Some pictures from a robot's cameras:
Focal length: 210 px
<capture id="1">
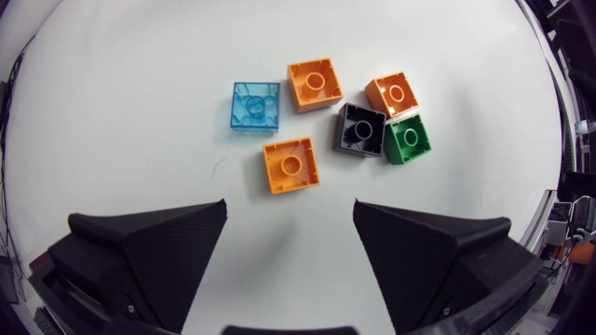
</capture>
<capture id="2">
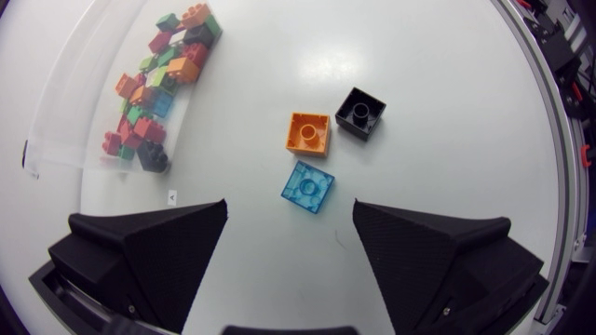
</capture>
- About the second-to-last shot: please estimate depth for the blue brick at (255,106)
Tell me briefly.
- The blue brick at (255,106) is at a depth of 13.7 centimeters.
